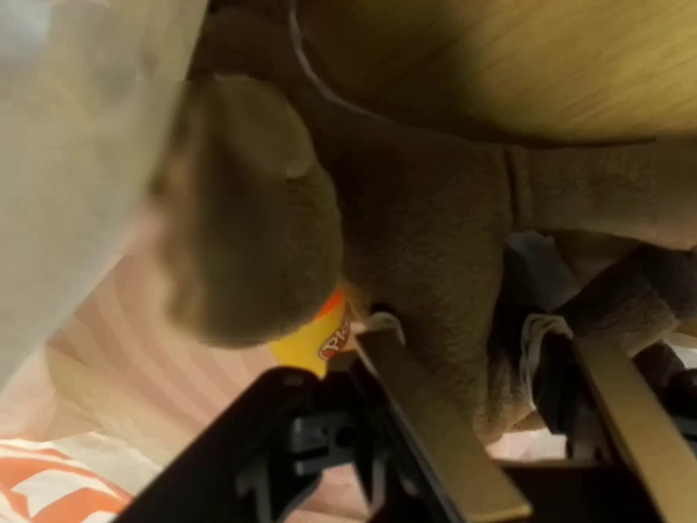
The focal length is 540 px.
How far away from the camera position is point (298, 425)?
10.5 centimetres

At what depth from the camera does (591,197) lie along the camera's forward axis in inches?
6.10

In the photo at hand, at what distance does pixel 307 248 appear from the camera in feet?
0.467

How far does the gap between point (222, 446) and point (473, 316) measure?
87mm

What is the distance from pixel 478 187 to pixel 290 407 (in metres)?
0.087

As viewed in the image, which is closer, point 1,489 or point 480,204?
point 480,204

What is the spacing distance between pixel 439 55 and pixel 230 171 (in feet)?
0.245

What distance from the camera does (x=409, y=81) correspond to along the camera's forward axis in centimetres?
17.4

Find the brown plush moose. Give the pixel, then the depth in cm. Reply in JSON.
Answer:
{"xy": [420, 210], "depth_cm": 15.5}

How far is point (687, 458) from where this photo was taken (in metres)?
0.086

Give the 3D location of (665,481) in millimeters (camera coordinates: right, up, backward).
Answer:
(47, -32, -79)

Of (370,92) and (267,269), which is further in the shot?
(370,92)

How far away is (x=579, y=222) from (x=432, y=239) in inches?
1.80

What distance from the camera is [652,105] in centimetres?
15.0

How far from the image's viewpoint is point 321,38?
0.579 feet

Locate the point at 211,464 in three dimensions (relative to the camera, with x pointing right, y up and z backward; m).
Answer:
(-0.022, -0.033, -0.088)

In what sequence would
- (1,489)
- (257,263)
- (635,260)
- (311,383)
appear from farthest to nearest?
(1,489) → (635,260) → (257,263) → (311,383)

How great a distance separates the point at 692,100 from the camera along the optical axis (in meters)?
0.145
